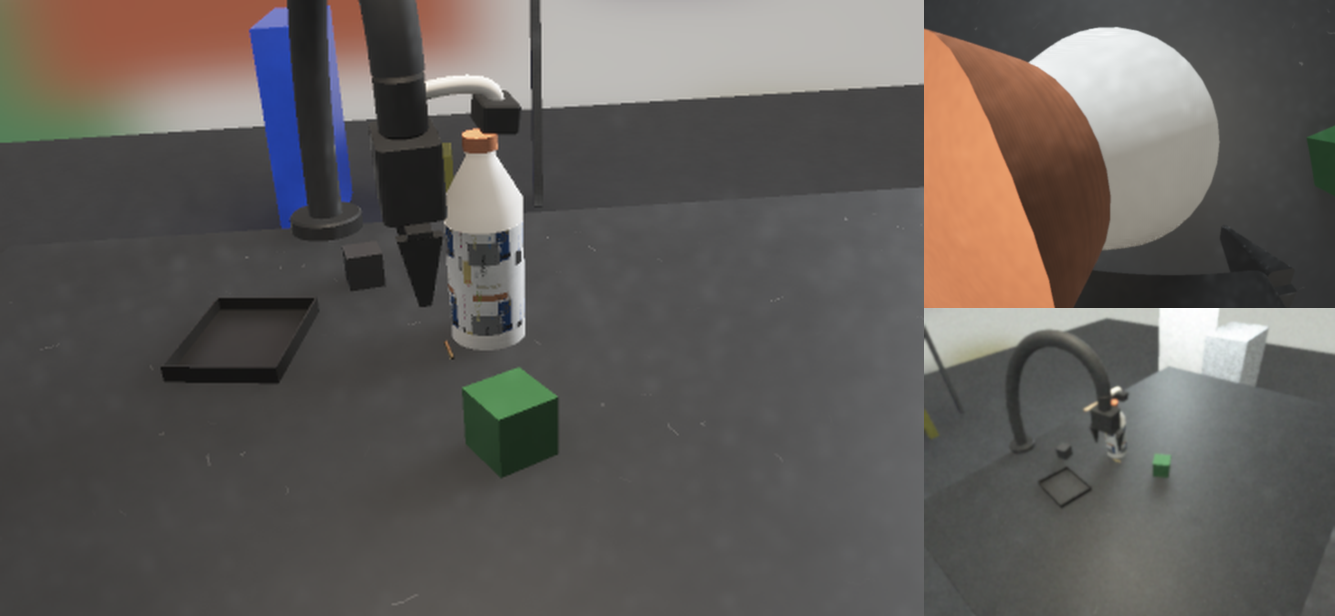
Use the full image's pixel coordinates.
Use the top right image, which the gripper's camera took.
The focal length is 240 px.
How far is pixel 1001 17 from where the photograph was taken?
20.6 centimetres

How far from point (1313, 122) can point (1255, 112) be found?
63mm

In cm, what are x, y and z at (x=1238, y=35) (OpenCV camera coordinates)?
(9.3, -10.3, 17.1)

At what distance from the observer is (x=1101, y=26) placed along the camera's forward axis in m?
0.19

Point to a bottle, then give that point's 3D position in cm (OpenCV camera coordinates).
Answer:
[1025, 173], at (-0.5, 0.1, 1.0)

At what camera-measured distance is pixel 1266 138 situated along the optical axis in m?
0.18

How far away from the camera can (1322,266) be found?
18.9 cm

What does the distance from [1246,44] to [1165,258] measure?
21.3 centimetres

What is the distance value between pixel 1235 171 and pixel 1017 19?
264 millimetres

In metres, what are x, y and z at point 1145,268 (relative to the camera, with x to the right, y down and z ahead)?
(0.014, 0.116, 0.221)

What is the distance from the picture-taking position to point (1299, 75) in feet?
0.55

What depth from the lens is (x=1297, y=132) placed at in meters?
0.17

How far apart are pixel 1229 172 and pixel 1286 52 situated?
0.406 ft

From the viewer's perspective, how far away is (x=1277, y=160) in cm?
18.2

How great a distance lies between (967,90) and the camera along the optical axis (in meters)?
0.009
